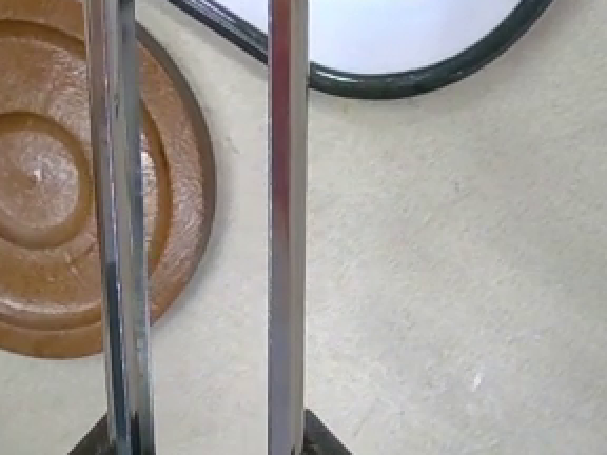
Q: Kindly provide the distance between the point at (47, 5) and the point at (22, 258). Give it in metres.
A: 0.074 metres.
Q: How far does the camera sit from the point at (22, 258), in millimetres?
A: 245 millimetres.
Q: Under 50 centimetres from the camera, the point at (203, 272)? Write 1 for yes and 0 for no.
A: 1
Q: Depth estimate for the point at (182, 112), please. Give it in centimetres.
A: 22.2 centimetres.
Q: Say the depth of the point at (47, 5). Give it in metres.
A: 0.220 metres.
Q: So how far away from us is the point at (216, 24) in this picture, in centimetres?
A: 20.7 centimetres.
